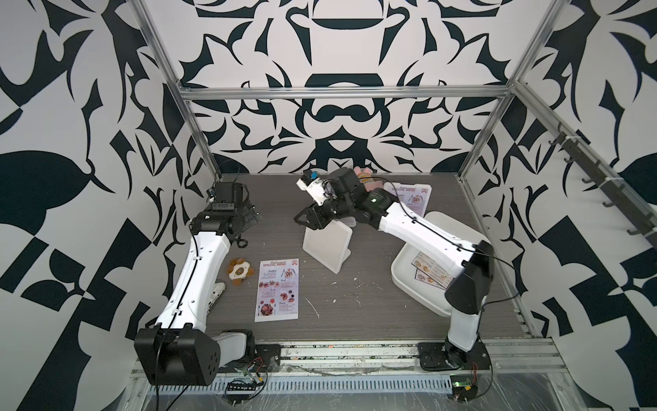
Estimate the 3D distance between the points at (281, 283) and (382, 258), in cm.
37.4
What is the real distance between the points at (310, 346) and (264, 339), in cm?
14.2
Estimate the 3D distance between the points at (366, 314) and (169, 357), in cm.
57.2
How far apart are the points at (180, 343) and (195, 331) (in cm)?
2.6
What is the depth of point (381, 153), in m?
1.192
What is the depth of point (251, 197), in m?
0.663
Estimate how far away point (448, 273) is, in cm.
49.8
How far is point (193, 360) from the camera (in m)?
0.386
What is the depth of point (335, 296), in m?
0.876
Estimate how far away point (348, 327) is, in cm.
81.2
